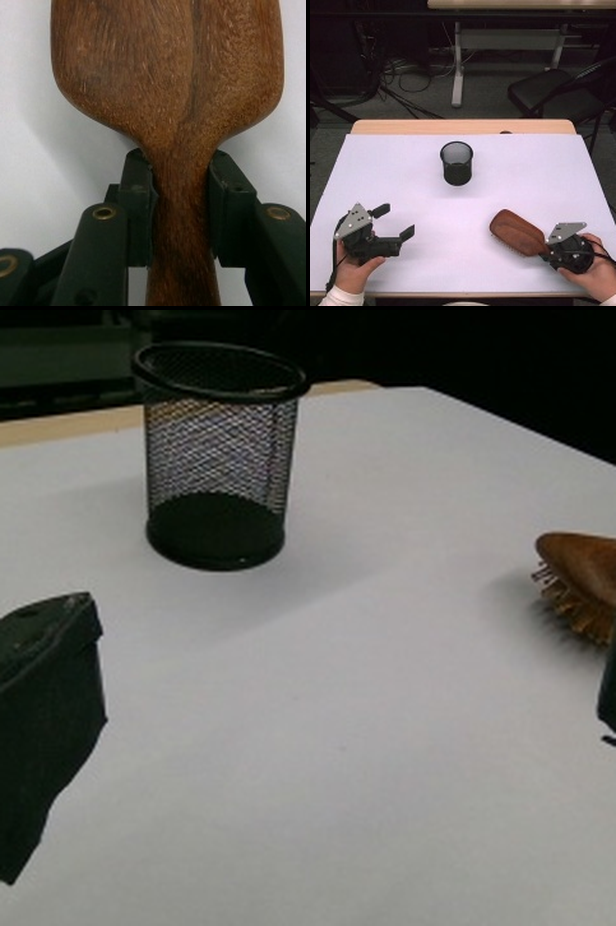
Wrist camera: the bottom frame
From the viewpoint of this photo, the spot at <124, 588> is 28.9 centimeters away.
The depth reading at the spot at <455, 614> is 31.2 centimeters.
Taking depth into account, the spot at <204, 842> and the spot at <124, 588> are 14.9 centimeters apart.
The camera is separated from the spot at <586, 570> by 29.5 centimeters.
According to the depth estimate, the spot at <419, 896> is 18.2 centimeters from the camera.
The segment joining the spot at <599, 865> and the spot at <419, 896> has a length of 7.2 centimeters.
